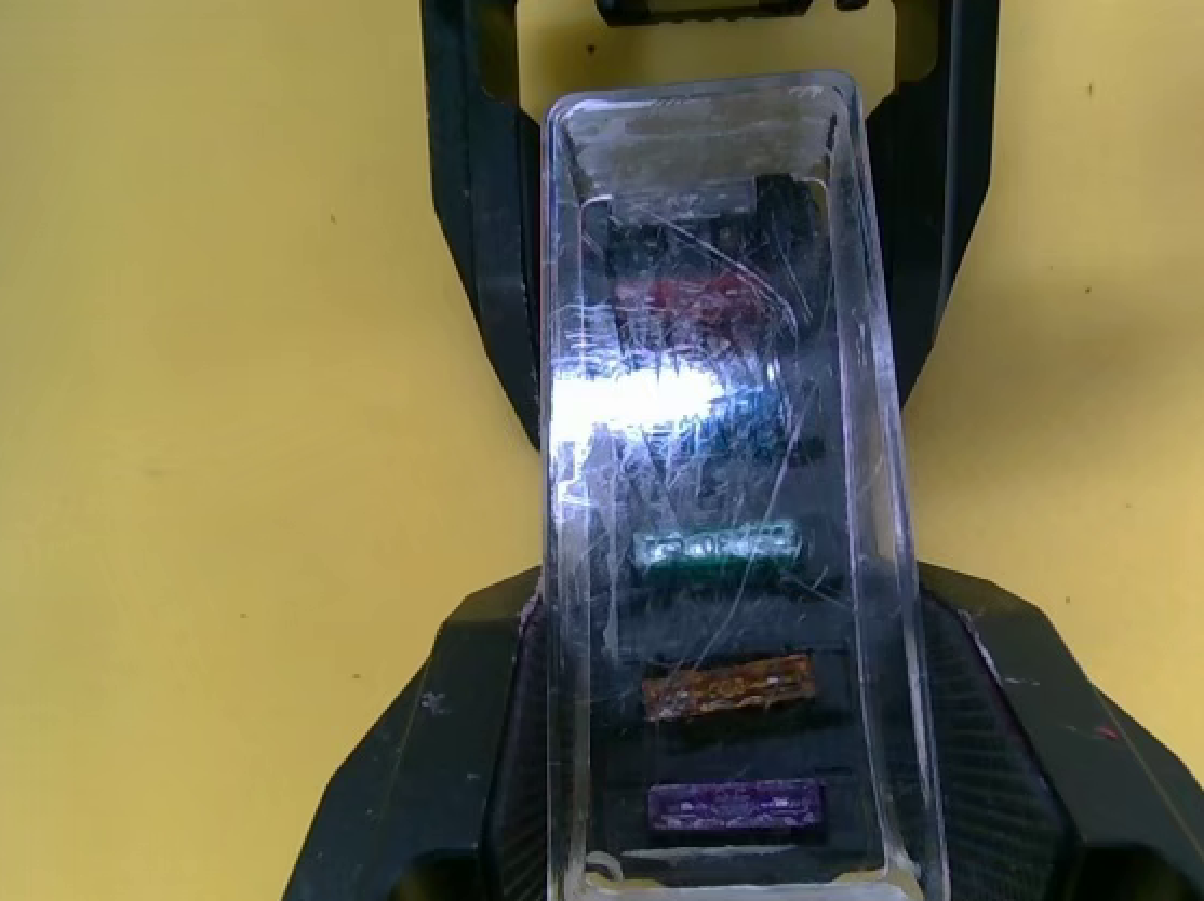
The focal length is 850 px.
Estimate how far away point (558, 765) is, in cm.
8.4
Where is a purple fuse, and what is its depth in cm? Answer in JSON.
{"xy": [783, 804], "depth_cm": 8.2}
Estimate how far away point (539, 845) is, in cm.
7.6
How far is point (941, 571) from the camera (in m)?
0.094
